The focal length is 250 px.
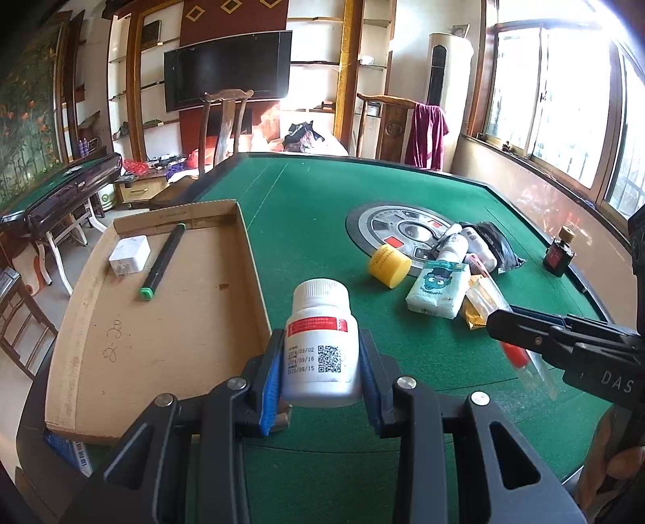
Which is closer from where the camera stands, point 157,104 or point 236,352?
point 236,352

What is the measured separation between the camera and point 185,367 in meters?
0.167

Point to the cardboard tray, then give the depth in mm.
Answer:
(250, 258), 230 mm

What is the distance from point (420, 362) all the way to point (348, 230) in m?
0.218

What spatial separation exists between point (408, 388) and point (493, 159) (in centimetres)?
195.7

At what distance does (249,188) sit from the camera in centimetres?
46.8

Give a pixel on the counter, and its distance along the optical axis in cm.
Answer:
[306, 226], 36.0 cm

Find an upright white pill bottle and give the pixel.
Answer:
(321, 343)

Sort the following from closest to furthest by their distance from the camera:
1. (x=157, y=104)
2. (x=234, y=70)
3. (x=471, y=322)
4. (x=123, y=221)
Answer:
(x=471, y=322)
(x=123, y=221)
(x=234, y=70)
(x=157, y=104)

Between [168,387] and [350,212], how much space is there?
1.174ft

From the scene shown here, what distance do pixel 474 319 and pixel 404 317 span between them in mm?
76

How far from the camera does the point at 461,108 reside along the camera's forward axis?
1428mm

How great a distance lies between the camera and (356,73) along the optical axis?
1588 mm

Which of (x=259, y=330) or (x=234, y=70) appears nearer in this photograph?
(x=259, y=330)

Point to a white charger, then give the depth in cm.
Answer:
(129,256), 22.1 cm

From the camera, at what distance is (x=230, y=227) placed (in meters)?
0.328

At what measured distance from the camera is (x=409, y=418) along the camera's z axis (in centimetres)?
6.1

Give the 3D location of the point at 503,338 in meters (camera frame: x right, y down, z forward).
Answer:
(0.107, 0.039, 0.113)

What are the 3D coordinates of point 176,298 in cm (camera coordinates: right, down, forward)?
(-14.7, 2.7, 21.9)

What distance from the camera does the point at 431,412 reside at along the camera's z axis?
6.1cm

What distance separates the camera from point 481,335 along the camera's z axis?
0.220m
